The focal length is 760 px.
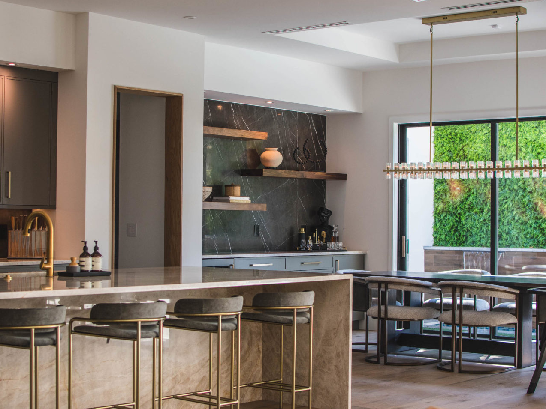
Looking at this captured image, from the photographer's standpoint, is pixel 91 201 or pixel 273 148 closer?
pixel 91 201

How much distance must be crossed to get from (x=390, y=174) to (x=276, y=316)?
324 cm

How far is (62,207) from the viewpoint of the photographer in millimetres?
6291

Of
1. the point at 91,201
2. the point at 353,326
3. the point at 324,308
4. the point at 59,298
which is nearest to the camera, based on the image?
the point at 59,298

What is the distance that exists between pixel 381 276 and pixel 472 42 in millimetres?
2805

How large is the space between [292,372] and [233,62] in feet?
12.3

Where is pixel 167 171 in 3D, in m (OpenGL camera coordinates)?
(-0.96, 0.30, -6.91)

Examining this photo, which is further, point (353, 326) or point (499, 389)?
point (353, 326)

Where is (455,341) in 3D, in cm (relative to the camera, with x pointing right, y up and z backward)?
(155, -116, -649)

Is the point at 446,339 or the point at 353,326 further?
the point at 353,326

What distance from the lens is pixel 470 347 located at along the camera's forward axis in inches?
267

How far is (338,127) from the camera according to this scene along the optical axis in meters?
9.15

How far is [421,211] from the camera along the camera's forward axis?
8.62 metres

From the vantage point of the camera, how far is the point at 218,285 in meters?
4.11

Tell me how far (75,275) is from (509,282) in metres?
3.70

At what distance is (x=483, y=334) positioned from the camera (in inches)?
314

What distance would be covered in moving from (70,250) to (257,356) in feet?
6.31

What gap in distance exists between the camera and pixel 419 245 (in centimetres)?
861

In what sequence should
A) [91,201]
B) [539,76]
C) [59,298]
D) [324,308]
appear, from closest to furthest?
1. [59,298]
2. [324,308]
3. [91,201]
4. [539,76]

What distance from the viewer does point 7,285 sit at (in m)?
3.73

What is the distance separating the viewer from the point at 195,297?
15.9 ft

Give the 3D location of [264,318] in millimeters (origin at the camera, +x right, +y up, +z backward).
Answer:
(-49, -690, -4586)

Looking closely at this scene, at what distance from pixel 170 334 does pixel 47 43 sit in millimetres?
2728
